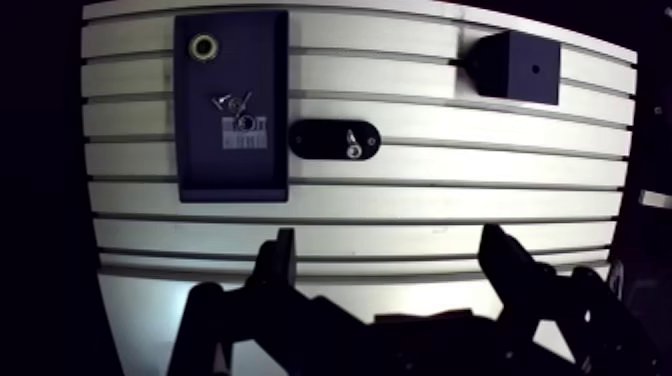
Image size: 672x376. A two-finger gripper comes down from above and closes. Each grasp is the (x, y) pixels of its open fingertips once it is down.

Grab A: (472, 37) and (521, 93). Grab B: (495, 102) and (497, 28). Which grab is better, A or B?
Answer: B

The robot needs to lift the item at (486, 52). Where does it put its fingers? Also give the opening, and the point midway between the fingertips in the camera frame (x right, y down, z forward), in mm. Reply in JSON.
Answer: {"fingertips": [[499, 28], [501, 104]], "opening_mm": 89, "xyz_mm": [204, -144, 386]}

